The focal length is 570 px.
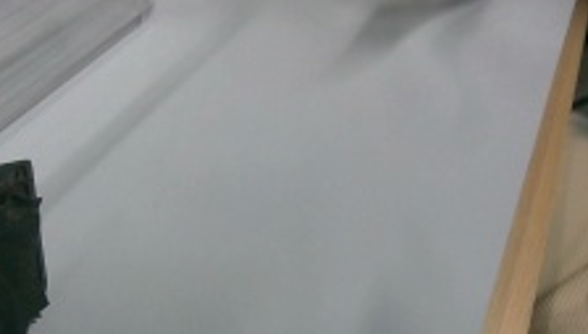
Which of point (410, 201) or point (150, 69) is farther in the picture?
point (150, 69)

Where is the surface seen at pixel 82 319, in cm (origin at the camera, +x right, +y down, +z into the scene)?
(-6.0, 4.3, 15.7)

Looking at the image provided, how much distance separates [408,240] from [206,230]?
0.224 feet

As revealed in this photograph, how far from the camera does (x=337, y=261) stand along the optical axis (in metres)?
0.18

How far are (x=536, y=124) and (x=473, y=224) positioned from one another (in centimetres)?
7.1

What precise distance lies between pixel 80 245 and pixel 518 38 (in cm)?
23.7

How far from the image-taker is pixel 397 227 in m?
0.20

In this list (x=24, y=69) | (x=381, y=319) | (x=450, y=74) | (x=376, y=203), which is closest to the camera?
(x=381, y=319)

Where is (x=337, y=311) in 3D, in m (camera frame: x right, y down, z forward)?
(0.013, 0.043, 0.172)

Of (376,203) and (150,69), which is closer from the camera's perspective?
(376,203)

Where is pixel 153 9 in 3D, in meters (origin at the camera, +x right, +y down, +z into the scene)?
(-0.067, -0.075, 0.269)

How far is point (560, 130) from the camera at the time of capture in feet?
0.83

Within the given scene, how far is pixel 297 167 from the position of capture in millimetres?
210

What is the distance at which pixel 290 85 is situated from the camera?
0.797 feet

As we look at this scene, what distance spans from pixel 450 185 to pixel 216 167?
0.286ft

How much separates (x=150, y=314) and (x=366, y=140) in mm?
108

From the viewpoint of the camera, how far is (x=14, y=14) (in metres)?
0.25

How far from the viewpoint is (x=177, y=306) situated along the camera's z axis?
165 millimetres

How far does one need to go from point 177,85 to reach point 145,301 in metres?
0.10

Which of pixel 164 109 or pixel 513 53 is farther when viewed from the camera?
pixel 513 53

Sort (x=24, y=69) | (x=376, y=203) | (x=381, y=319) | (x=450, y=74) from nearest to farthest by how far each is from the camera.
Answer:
(x=381, y=319) < (x=376, y=203) < (x=24, y=69) < (x=450, y=74)

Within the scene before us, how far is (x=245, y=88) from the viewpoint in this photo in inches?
9.36

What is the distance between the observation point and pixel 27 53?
9.22 inches
